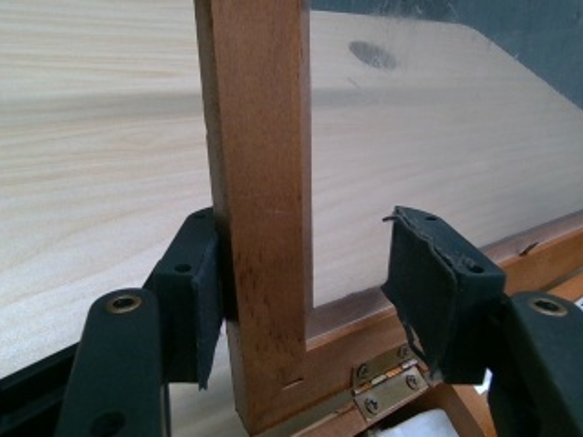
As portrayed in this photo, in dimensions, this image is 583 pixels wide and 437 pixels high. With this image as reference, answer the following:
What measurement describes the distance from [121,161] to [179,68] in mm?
103

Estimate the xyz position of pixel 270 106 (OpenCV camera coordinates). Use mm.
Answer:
(-4, -21, 73)

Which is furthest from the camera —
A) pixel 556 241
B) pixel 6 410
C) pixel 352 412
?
pixel 556 241

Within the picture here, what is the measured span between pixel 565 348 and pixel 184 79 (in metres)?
0.260

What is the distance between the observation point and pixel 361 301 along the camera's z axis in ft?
0.340

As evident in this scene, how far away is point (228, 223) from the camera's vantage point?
7.7 centimetres

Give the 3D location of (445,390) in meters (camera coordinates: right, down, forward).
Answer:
(0.046, 0.052, 0.120)

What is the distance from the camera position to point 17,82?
0.699ft

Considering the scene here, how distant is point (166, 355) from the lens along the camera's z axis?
7.3cm

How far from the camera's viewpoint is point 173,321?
0.240 feet

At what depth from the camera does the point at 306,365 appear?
90mm

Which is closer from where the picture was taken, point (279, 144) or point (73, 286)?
point (279, 144)

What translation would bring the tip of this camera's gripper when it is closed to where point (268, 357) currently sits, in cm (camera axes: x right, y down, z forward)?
(-1.1, 2.3, -2.8)

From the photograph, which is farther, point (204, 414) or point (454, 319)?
point (204, 414)

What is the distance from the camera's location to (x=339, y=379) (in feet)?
0.312

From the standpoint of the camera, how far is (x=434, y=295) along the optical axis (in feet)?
0.268

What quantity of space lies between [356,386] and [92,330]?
63mm

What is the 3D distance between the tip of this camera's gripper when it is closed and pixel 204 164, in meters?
0.123

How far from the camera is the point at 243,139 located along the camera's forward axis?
0.240 feet

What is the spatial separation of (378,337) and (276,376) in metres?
0.030

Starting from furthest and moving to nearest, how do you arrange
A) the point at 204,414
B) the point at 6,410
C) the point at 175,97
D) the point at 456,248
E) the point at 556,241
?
the point at 175,97 → the point at 556,241 → the point at 204,414 → the point at 456,248 → the point at 6,410

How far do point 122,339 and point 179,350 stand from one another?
18 millimetres

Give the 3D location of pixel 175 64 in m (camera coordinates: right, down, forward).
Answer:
(-0.080, -0.107, 0.271)

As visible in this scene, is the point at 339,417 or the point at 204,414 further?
the point at 204,414

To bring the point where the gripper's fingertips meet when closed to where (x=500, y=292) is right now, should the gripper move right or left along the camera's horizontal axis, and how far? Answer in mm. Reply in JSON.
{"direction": "right", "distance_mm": 33}

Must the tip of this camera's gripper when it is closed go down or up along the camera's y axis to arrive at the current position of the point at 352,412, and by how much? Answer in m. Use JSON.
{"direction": "down", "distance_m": 0.043}
